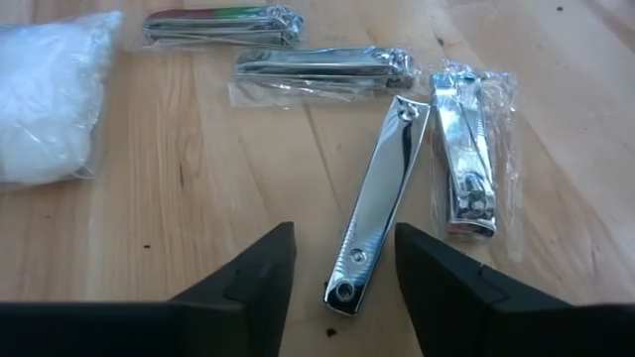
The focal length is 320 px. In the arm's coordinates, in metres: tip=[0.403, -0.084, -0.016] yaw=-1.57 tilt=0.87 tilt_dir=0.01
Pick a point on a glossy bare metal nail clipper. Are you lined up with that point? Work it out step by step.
Glossy bare metal nail clipper: pixel (377, 212)
Going straight down, the gripper lands at: (349, 237)
Offset right in the picture ≈ 0.009 m
Offset up in the picture ≈ 0.006 m
Picture right, in the arm's axes = (cos(yaw), sin(yaw)) = (cos(-1.57), sin(-1.57)) = (0.001, -1.000)
Picture up, in the arm's axes = (-sin(yaw), cos(yaw)) = (1.000, 0.001)
Move = offset right × picture right + offset up × picture up = 0.009 × (0.001, -1.000) + 0.006 × (1.000, 0.001) = (0.006, -0.009) m
Target = tip + move = (0.403, -0.084) + (0.006, -0.009) = (0.409, -0.093) m
Distance to move = √(0.006² + (-0.009)²) = 0.011 m
Lined up (within 0.02 m)? 0.011 < 0.02, so yes
